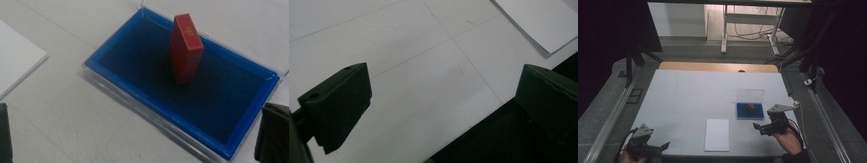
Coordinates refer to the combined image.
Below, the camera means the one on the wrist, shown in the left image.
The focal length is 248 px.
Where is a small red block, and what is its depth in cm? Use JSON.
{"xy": [185, 47], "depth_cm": 15.9}
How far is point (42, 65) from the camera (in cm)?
23.4
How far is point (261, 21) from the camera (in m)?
0.24
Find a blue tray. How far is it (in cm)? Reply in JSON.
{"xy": [242, 126], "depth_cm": 17.3}
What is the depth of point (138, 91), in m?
0.19
